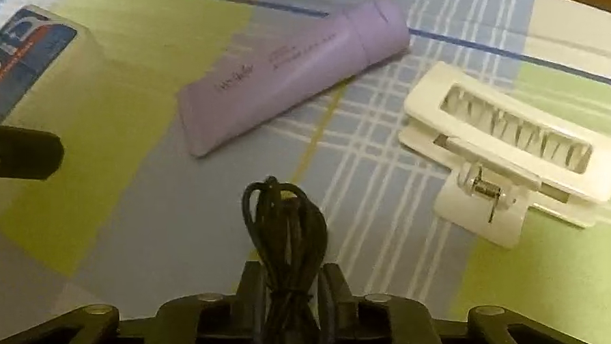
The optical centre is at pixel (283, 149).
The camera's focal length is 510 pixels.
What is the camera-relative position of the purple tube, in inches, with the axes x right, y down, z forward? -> (-0.8, -1.1, 9.0)
